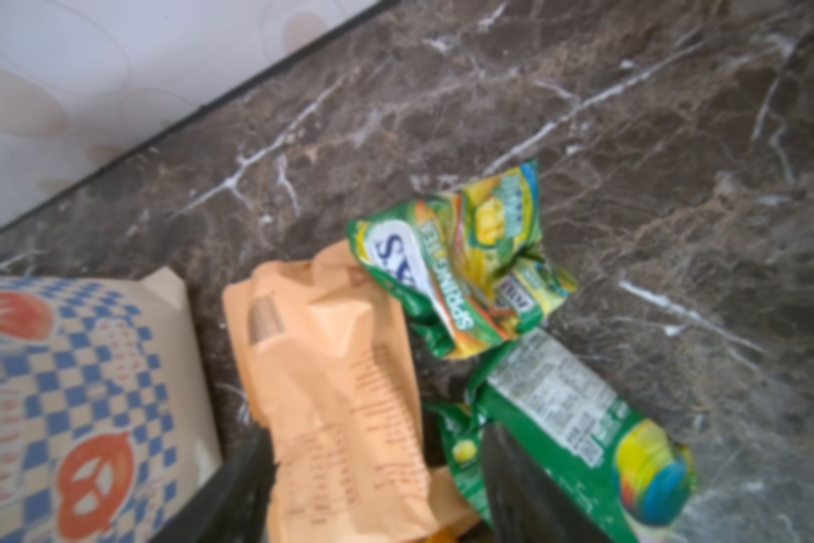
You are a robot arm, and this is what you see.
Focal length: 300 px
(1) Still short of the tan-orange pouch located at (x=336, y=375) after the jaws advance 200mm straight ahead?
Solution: nope
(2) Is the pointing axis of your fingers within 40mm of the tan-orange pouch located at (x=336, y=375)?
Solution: nope
